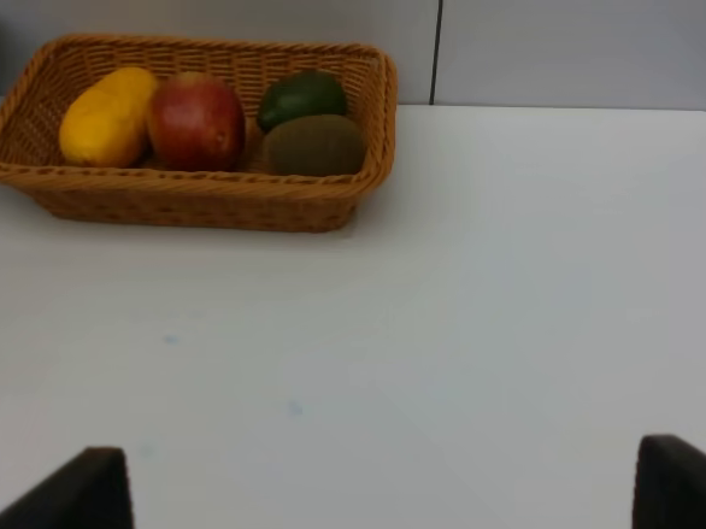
Prompt: How much does the wrist need to advance for the fingertips to be even with the light basket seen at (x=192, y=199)?
Response: I'd say 402 millimetres.

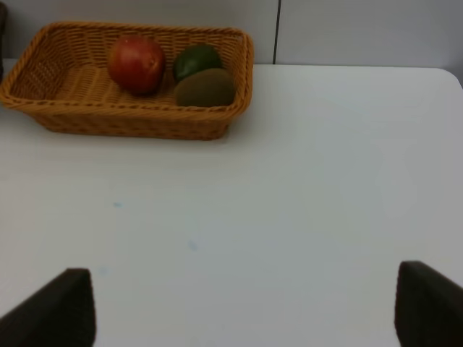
Prompt: How much does the wrist need to advance for the fingertips to be even with the tan basket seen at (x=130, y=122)?
Response: I'd say 420 millimetres.

